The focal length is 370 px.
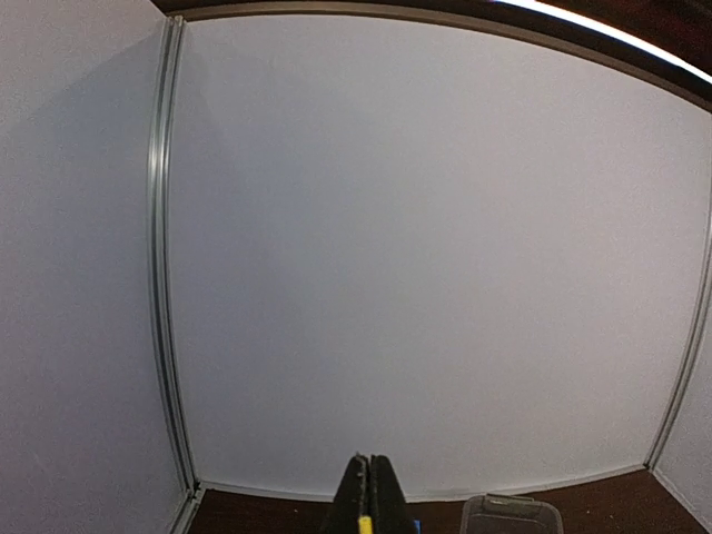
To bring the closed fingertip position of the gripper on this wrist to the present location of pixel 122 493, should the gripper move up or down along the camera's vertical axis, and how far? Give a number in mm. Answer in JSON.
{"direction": "down", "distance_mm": 289}

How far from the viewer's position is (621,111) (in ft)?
1.923

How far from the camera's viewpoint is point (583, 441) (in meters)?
0.731

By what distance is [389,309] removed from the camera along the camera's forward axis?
648mm

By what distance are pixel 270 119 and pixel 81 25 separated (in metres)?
0.342

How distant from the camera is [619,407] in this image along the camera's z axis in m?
0.720

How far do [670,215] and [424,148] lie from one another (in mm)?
583

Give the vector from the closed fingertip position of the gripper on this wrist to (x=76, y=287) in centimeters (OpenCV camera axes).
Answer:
(-37.1, -4.1, 28.9)

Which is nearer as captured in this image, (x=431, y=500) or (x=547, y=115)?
(x=547, y=115)

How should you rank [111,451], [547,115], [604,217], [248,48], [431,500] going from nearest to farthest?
[111,451]
[248,48]
[547,115]
[604,217]
[431,500]

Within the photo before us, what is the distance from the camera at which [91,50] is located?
33.0cm

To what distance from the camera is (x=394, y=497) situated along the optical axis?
7.1cm

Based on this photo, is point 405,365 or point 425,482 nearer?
point 405,365

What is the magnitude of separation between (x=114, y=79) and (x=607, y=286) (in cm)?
94.0

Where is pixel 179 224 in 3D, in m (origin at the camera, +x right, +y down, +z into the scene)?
(-0.328, -0.095, 0.603)

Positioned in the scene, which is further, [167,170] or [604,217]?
[604,217]

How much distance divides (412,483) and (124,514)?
0.574 m

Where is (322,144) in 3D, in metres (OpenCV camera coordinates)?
(-0.072, -0.221, 0.588)

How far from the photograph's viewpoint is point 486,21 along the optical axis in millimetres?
1931

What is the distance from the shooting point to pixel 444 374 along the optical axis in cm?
67.6

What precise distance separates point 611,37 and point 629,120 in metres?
1.931

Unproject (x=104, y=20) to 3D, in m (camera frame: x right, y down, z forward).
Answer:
(-0.349, -0.343, 0.333)

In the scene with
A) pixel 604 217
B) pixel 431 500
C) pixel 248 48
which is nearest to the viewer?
pixel 248 48

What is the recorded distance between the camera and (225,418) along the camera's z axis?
0.679m

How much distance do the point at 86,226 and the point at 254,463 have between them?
22.33 inches

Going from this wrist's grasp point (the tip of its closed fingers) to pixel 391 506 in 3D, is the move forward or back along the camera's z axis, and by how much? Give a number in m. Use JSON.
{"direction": "back", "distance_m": 0.026}

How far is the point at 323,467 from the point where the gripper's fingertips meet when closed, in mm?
709
